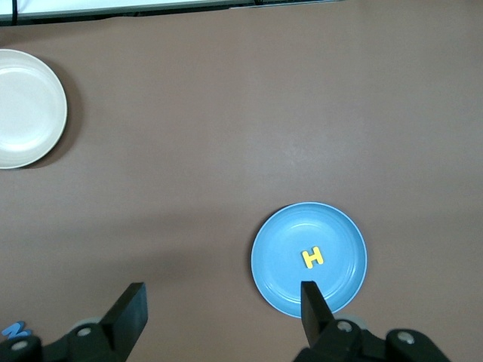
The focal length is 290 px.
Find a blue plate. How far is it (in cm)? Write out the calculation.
Position in the image: (309, 240)
Endpoints: (251, 266), (366, 251)
Apparent size = √((366 − 251)² + (266 − 251)²) = 116 px
True size ≈ 19.8 cm
Distance from the camera = focal length × true size ÷ apparent size = 290 × 19.8 ÷ 116 = 49.5 cm
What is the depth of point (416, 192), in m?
0.524
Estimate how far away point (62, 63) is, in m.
0.506
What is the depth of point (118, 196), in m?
0.507
